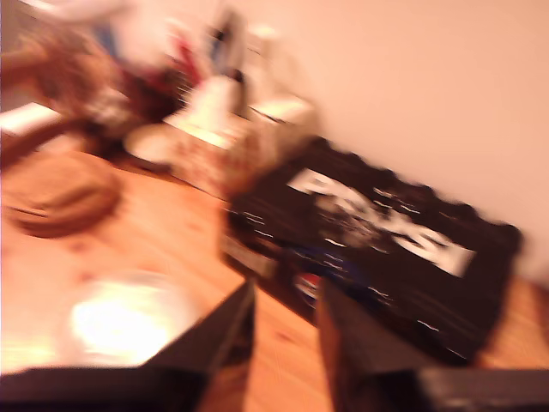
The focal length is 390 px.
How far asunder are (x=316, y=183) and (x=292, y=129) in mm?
145

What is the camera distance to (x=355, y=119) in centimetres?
66.9

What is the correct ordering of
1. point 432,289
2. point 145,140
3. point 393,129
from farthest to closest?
point 145,140 → point 393,129 → point 432,289

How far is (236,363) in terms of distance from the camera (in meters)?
0.102

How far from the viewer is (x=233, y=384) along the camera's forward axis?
10.0 cm

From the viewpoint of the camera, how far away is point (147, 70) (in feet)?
2.662

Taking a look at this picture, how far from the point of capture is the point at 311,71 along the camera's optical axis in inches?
26.34

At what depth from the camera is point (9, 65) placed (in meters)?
0.730

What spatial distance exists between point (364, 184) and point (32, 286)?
1.701 feet

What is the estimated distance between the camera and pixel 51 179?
659 millimetres

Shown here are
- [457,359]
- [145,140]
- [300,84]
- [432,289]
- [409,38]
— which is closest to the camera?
[457,359]

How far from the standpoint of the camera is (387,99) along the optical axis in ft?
2.012

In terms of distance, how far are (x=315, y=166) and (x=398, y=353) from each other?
0.560 meters

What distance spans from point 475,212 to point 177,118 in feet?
1.694

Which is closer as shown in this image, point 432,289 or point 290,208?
point 432,289

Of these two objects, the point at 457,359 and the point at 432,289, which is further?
the point at 432,289

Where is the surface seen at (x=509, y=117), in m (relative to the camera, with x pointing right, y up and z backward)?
(0.307, 0.122, -0.522)

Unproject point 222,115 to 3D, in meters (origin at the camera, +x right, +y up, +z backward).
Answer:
(-0.099, 0.159, -0.667)

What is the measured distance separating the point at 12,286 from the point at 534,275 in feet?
2.645

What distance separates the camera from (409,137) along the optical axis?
2.054ft

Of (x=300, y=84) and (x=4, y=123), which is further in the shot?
(x=4, y=123)

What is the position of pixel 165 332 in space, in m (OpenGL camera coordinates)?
(-0.157, -0.169, -0.531)

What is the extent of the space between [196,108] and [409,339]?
1.625 ft
